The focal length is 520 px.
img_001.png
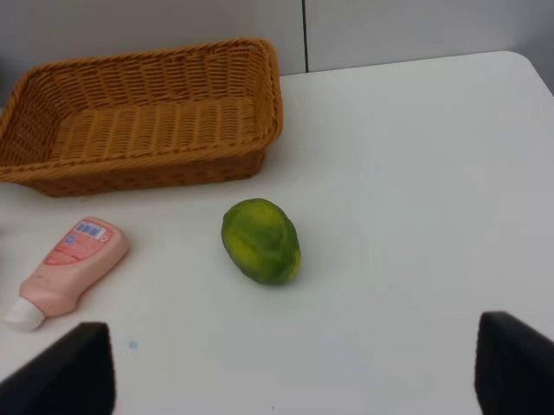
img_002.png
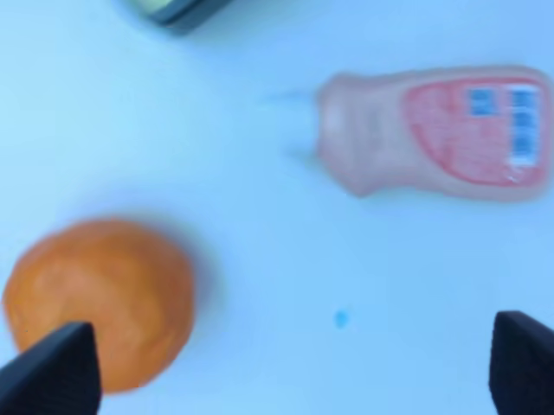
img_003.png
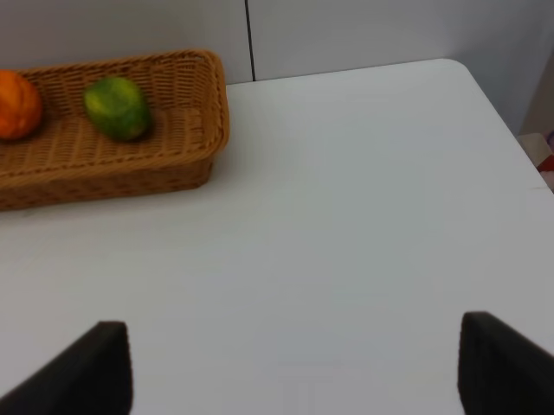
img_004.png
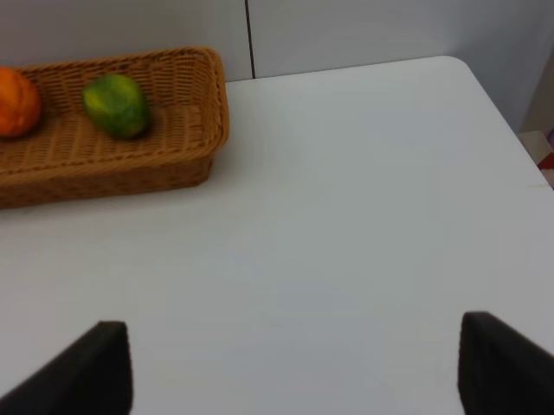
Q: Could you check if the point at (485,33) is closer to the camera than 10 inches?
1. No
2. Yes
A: 1. No
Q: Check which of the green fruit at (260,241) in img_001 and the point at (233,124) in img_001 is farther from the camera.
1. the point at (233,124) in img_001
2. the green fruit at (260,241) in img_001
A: 1. the point at (233,124) in img_001
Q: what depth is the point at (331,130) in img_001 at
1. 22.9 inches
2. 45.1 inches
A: 1. 22.9 inches
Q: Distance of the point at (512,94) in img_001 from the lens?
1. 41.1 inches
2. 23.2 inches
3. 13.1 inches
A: 2. 23.2 inches
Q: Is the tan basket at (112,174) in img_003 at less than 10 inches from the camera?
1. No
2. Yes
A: 1. No
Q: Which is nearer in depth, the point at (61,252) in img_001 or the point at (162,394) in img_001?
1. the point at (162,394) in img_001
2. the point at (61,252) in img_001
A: 1. the point at (162,394) in img_001
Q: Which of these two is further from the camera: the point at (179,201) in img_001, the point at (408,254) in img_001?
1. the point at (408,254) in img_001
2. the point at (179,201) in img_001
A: 2. the point at (179,201) in img_001
